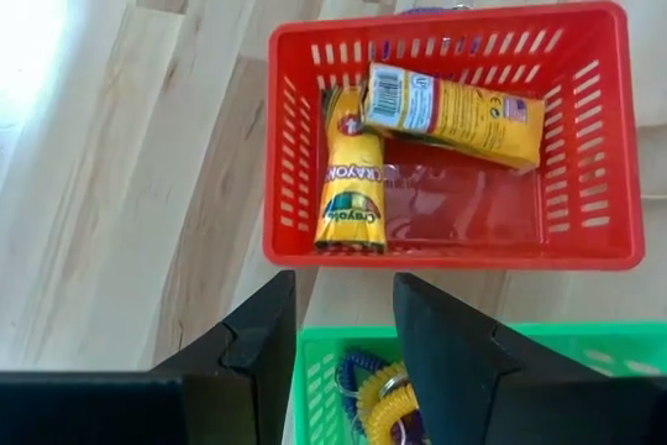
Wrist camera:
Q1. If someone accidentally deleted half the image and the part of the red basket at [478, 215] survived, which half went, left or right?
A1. Left.

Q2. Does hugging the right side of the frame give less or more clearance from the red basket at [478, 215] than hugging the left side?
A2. Less.

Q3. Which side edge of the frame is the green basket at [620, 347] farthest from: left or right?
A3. Left.

